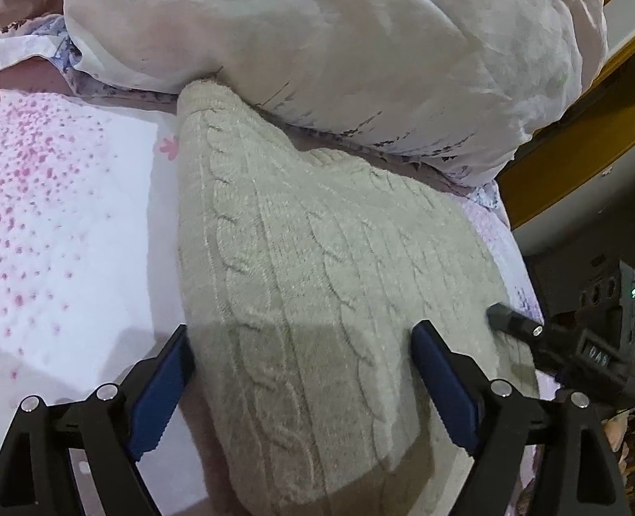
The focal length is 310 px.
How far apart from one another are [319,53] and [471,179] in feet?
0.963

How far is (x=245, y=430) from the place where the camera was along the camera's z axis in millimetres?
78

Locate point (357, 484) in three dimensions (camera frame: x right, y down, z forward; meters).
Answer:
(0.013, 0.071, 0.076)

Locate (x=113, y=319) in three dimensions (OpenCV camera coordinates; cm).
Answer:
(-7.9, 2.5, 9.8)

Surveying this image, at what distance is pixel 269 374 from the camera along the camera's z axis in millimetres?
83

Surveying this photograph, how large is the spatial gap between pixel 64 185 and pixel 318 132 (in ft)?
0.571

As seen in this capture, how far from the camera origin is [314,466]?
0.243ft

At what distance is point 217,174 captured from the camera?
109mm

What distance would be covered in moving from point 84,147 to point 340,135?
0.178 meters

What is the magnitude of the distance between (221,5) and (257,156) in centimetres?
7.8

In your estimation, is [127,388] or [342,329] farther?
[342,329]

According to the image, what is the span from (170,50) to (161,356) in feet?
0.471

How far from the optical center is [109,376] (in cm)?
8.8

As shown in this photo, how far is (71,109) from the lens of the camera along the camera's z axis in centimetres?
11.4

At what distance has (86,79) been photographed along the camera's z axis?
0.119 m

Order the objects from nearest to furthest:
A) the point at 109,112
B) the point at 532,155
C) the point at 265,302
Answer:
the point at 265,302 → the point at 109,112 → the point at 532,155

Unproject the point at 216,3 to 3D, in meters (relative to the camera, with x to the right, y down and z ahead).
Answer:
(-0.045, -0.116, 0.097)

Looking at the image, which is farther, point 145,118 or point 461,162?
point 461,162

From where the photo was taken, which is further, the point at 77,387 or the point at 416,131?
the point at 416,131

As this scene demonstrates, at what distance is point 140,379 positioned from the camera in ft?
0.238

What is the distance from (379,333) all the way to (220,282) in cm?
5.8

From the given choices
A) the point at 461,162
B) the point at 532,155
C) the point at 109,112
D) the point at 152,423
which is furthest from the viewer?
the point at 532,155

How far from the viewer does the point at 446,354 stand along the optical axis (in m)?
0.094
